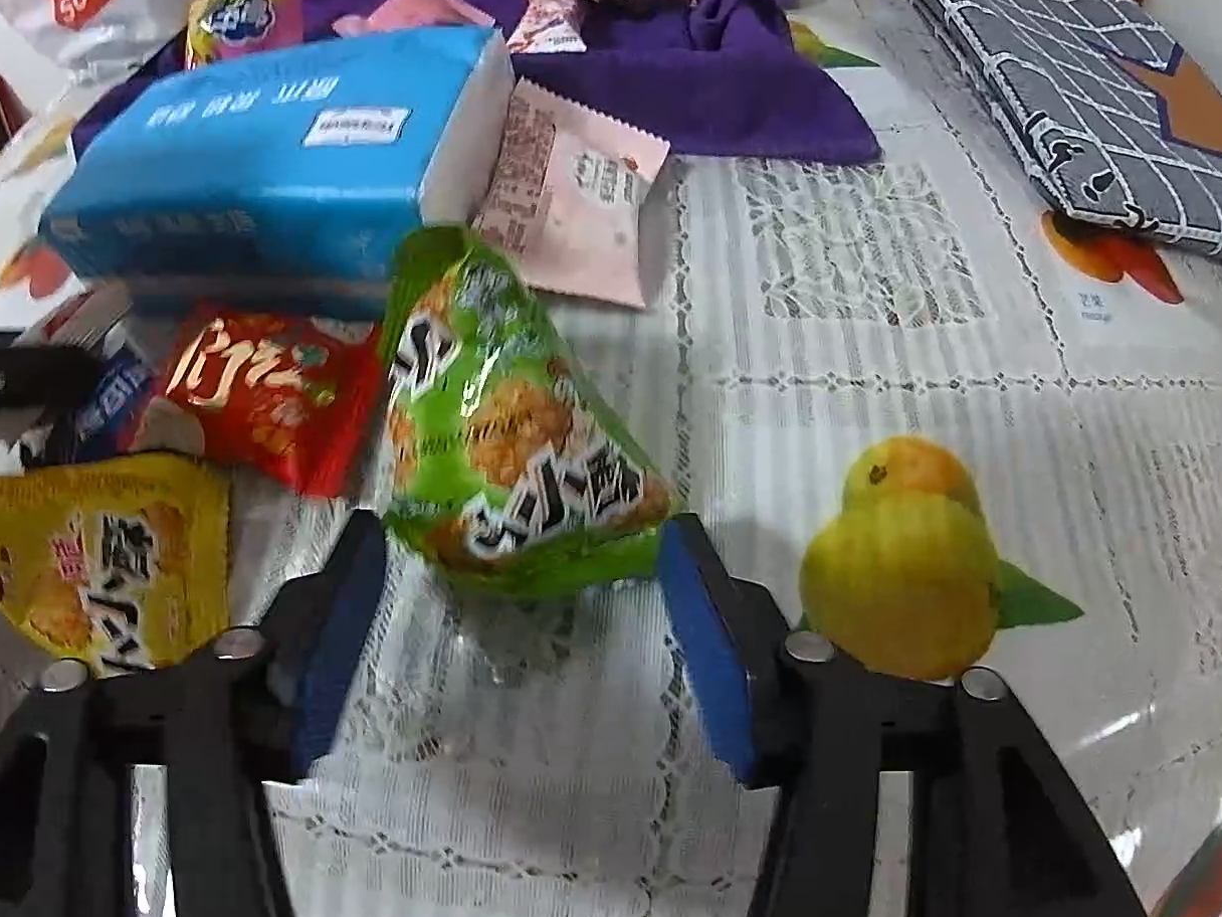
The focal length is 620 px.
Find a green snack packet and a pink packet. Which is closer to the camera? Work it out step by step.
Green snack packet: at (500, 427), depth ≈ 10.7 cm
Pink packet: at (582, 196), depth ≈ 16.7 cm
Comparison: 10.7 < 16.7
Answer: green snack packet
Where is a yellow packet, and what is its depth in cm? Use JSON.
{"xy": [89, 558], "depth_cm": 10.8}
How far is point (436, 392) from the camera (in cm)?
11.1
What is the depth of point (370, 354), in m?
0.163
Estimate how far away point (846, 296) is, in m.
0.163
